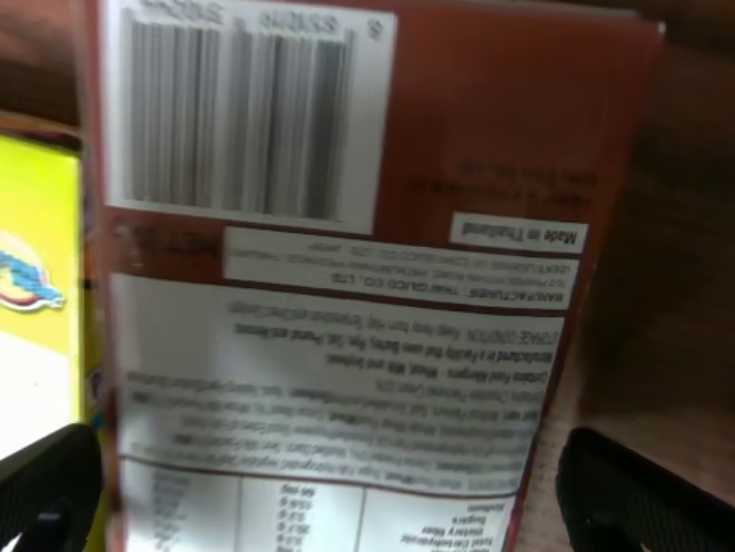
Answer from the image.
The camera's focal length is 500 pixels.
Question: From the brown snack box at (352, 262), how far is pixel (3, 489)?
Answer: Straight line: 5.9 cm.

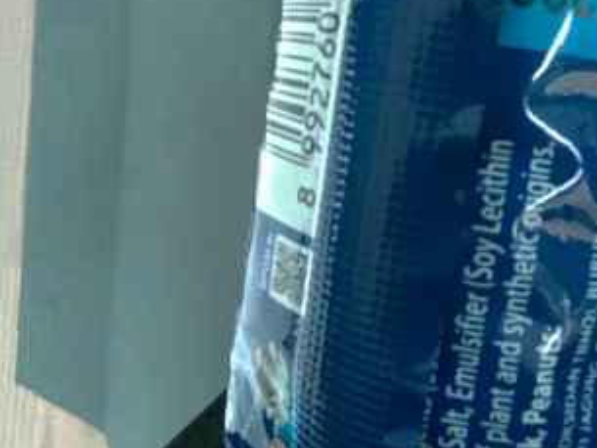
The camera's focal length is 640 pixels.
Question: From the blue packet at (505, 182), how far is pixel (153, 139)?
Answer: Straight line: 23.9 cm.

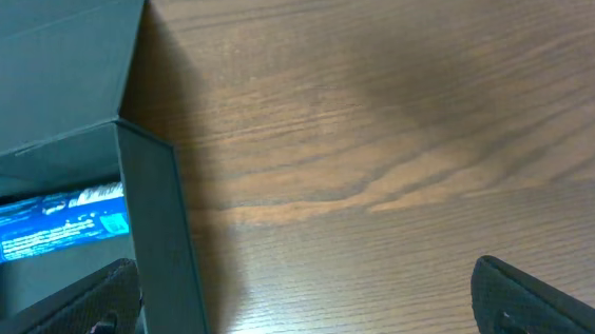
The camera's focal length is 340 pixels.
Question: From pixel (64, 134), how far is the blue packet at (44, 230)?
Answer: Straight line: 9.1 cm.

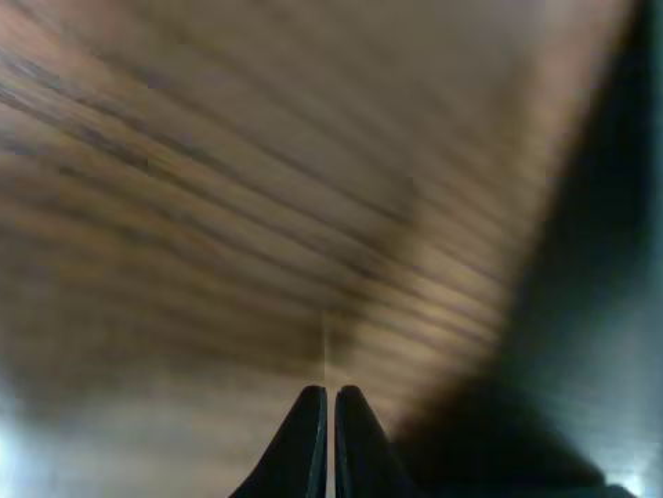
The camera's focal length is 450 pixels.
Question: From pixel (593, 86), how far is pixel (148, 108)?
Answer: Straight line: 10.6 cm.

